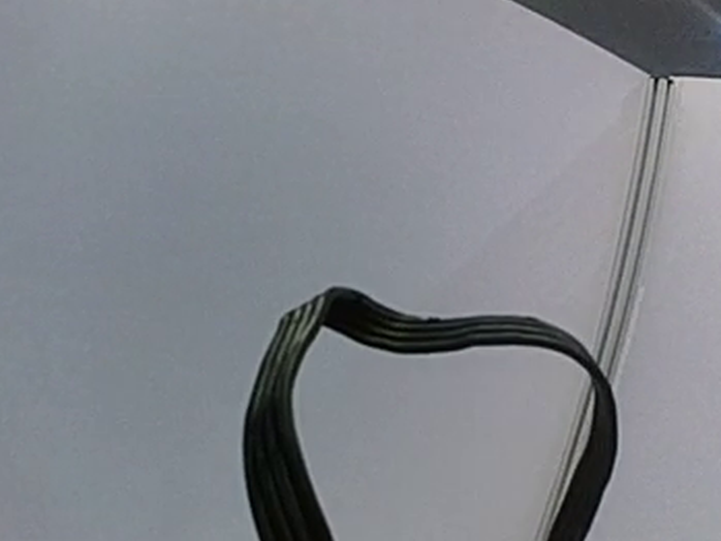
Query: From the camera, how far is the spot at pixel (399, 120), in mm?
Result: 749 millimeters.
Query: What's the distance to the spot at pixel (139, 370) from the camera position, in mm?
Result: 646 millimeters.
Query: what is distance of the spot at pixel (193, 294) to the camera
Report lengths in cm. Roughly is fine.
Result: 66 centimeters.
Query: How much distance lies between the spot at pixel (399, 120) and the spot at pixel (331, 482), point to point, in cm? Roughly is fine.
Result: 42 centimeters.
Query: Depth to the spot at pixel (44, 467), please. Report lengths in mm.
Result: 610 millimeters.
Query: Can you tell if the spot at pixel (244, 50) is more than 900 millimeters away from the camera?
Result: No.
